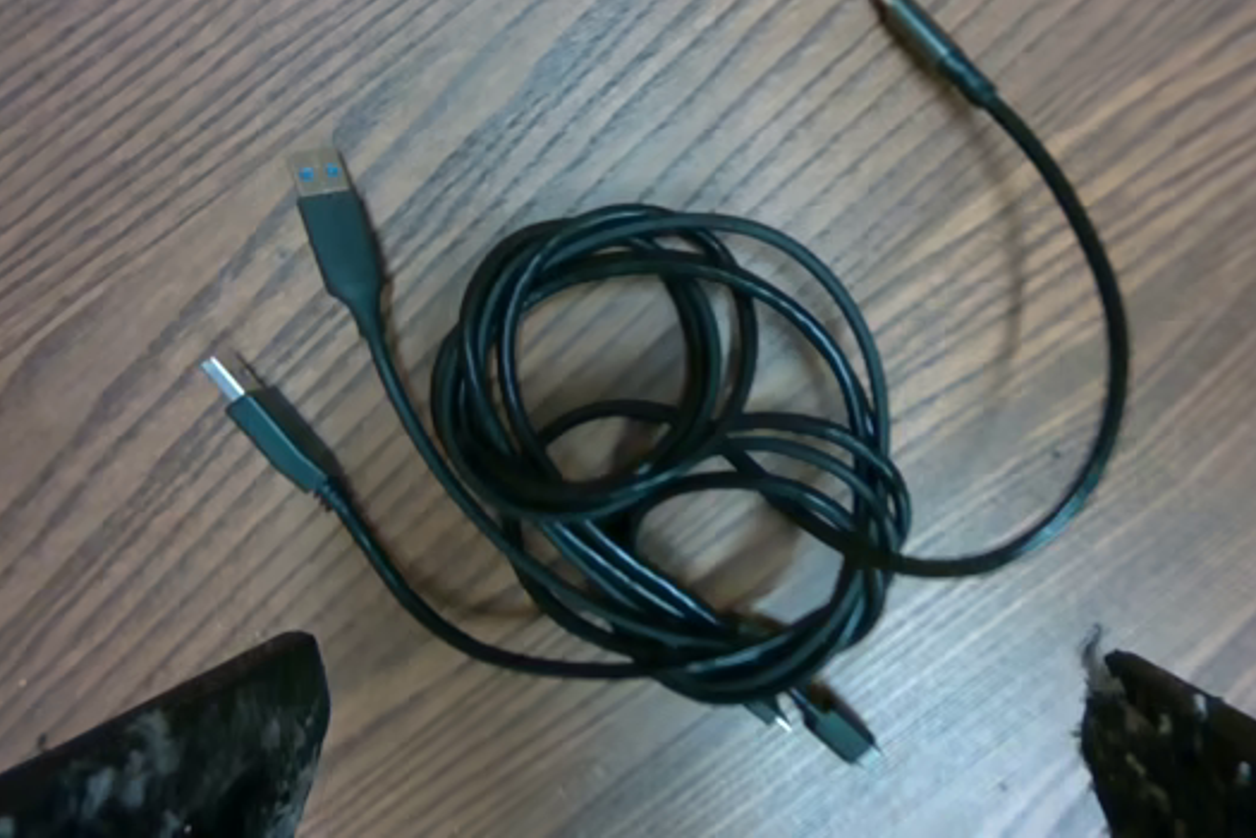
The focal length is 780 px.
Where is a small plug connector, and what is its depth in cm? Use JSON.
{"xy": [261, 410], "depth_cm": 19.4}
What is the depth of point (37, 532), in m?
0.20
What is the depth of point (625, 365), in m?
0.22
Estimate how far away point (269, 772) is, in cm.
8.3
